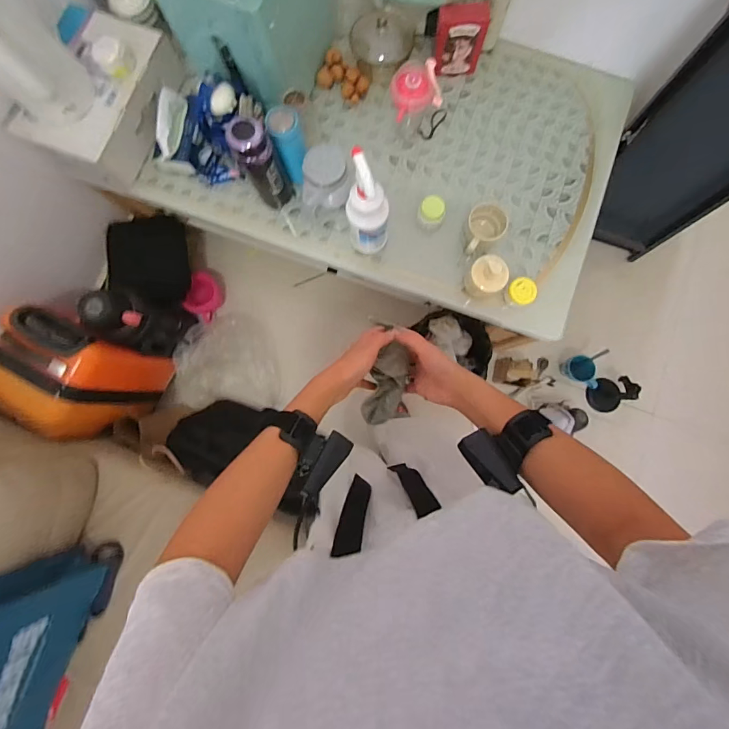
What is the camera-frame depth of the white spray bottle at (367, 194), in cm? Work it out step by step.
Edges: (365, 154), (357, 248)
True span parallel to the image plane: about 18.8 cm
Span in the image = sqrt((365 - 357)^2 + (248 - 154)^2) = 94 px
Focal length: about 410 px
Distance from the camera = focal length * true span / span in the image = 410 * 18.8 / 94 = 82.0 cm
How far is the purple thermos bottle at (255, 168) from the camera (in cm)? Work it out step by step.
Edges: (236, 115), (279, 210)
True span parallel to the image plane: about 21.8 cm
Span in the image = sqrt((279 - 236)^2 + (210 - 115)^2) = 104 px
Distance from the camera = focal length * true span / span in the image = 410 * 21.8 / 104 = 85.9 cm
